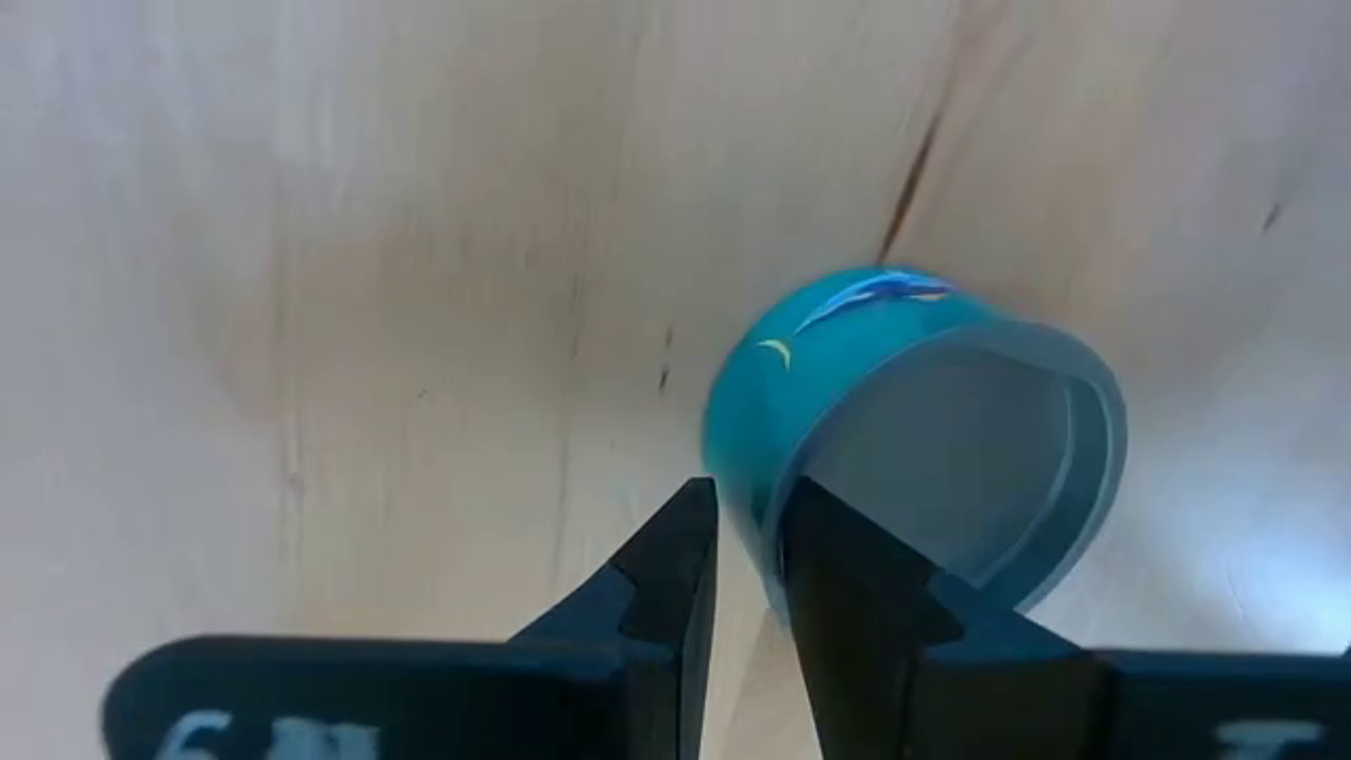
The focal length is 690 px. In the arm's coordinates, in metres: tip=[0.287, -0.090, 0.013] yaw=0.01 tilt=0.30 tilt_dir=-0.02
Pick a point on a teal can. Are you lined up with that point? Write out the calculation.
Teal can: pixel (908, 454)
Where the gripper would land: (744, 506)
Error right in the picture ≈ 0.038 m
Error up in the picture ≈ -0.001 m
Picture right, in the arm's axes = (cos(yaw), sin(yaw)) = (cos(0.01), sin(0.01)) = (1.000, 0.010)
Picture up, in the arm's axes = (-sin(yaw), cos(yaw)) = (-0.010, 1.000)
Move = error right · picture right + error up · picture up = 0.038 · (1.000, 0.010) + (-0.001) · (-0.010, 1.000) = (0.038, -0.001) m
New position = tip + move = (0.287, -0.090) + (0.038, -0.001) = (0.325, -0.091) m
Length of the move = √(0.038² + (-0.001)²) = 0.038 m
Lined up (within 0.02 m)? 0.038 ≥ 0.02, so no
